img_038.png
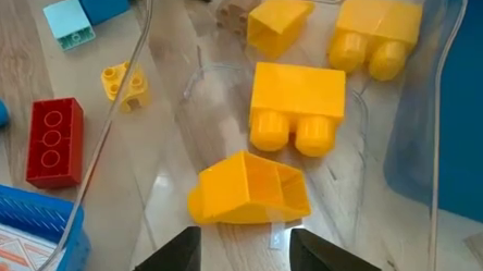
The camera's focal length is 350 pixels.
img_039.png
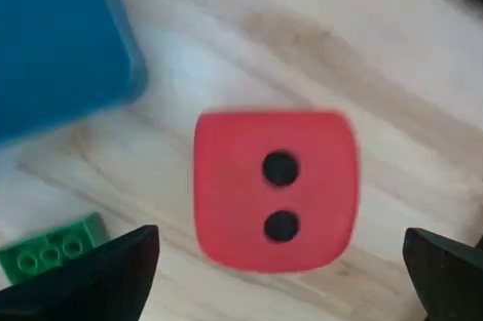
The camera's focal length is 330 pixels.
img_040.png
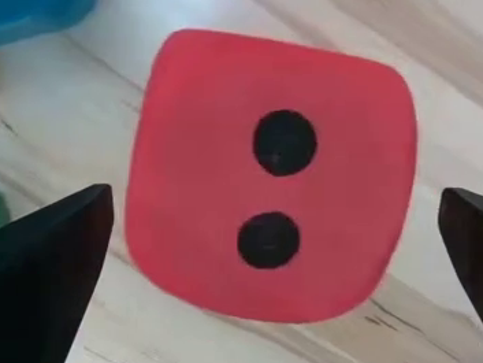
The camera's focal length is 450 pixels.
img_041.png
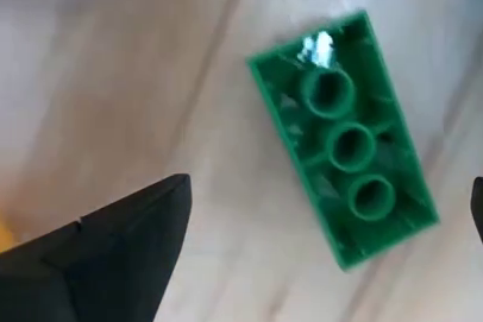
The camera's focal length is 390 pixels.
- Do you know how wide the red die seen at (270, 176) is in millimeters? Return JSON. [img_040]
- {"result_mm": 78}
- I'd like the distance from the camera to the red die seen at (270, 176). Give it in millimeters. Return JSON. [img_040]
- {"result_mm": 123}
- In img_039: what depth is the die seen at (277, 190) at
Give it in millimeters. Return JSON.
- {"result_mm": 157}
